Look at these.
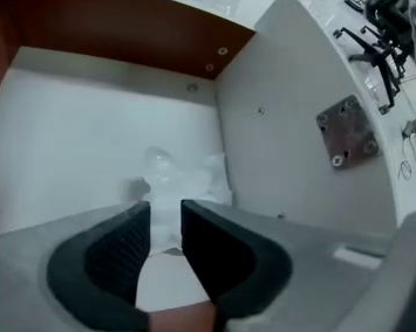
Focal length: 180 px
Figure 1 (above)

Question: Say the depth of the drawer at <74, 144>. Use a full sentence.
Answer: The depth of the drawer at <74, 144> is 13.7 cm.

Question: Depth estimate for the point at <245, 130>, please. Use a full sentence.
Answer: The point at <245, 130> appears at a camera distance of 18.8 cm.

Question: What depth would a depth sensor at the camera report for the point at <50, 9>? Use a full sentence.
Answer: The photo places the point at <50, 9> at a depth of 8.0 cm.

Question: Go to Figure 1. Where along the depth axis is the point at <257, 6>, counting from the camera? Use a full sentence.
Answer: The depth at the point at <257, 6> is 79.5 cm.

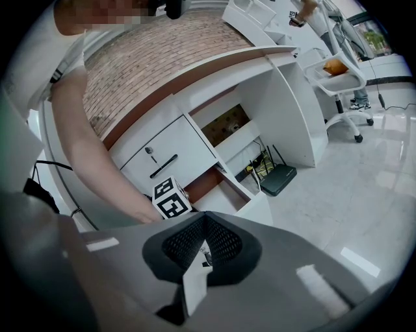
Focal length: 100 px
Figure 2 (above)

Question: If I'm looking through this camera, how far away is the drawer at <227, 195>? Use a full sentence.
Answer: The drawer at <227, 195> sits 39.4 cm from the camera.

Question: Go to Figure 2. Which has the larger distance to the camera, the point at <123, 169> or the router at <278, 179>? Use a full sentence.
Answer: Between the router at <278, 179> and the point at <123, 169>, the one that lies farther from the camera is the router at <278, 179>.

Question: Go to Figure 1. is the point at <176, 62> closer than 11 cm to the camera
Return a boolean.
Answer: False

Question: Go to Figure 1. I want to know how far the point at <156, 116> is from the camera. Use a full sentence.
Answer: The photo places the point at <156, 116> at a depth of 18.3 cm.

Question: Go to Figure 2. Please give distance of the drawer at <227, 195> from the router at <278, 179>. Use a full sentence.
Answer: A string stretched from the drawer at <227, 195> to the router at <278, 179> would measure 43.4 cm.

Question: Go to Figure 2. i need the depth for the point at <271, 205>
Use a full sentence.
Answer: The distance from the camera to the point at <271, 205> comes out to 51.9 cm.

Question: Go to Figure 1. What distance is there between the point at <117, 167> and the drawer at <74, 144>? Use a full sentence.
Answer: A string stretched from the point at <117, 167> to the drawer at <74, 144> would measure 4.8 cm.

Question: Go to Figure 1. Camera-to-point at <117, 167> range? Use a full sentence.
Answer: The distance between the lens and the point at <117, 167> is 15.7 cm.

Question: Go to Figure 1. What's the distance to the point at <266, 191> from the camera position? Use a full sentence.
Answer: Looking through the camera, the point at <266, 191> is about 16.9 cm away.

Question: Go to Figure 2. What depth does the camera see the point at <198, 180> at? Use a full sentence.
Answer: The point at <198, 180> sits 42.4 cm from the camera.

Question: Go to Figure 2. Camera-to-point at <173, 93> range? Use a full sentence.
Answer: The depth of the point at <173, 93> is 26.5 cm.

